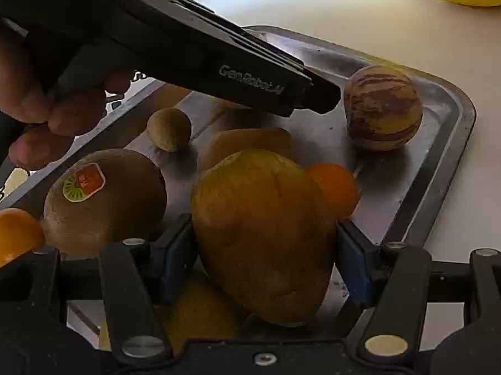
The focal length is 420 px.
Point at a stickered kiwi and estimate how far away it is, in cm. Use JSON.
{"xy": [106, 200], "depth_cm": 16.9}
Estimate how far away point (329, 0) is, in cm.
39.9
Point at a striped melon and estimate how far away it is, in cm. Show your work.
Location: (380, 105)
Endpoints: (376, 64), (390, 151)
Span in pixels = √((390 - 376)² + (151 - 64)²) = 88 px
Physical span ≈ 4.9 cm
Distance from the camera = focal length × physical span / span in pixels = 420 × 4.9 / 88 = 23.4 cm
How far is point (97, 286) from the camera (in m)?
0.091
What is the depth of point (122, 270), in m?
0.083
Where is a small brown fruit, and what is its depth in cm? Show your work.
Location: (170, 128)
Endpoints: (166, 108), (171, 152)
Span in pixels = √((171 - 166)² + (152 - 108)²) = 44 px
Physical span ≈ 2.7 cm
Distance from the camera = focal length × physical span / span in pixels = 420 × 2.7 / 44 = 25.8 cm
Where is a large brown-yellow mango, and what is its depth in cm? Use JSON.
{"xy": [267, 234], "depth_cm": 12.2}
